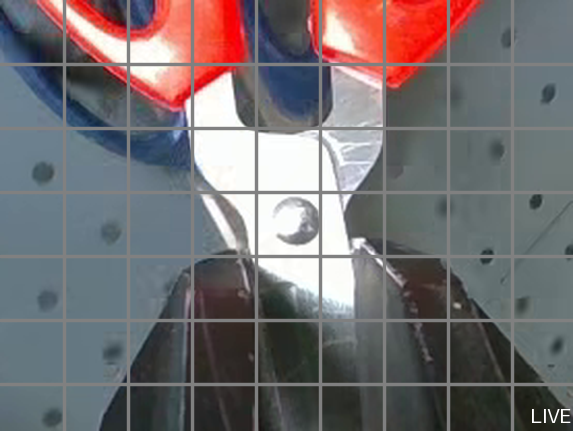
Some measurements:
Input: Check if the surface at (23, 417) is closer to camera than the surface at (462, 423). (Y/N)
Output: N.
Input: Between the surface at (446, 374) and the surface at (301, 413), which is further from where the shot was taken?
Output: surface at (301, 413)
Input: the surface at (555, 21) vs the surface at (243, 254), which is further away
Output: surface at (555, 21)
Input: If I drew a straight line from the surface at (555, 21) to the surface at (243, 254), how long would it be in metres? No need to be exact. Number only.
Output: 0.18
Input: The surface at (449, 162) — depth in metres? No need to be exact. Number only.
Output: 0.25
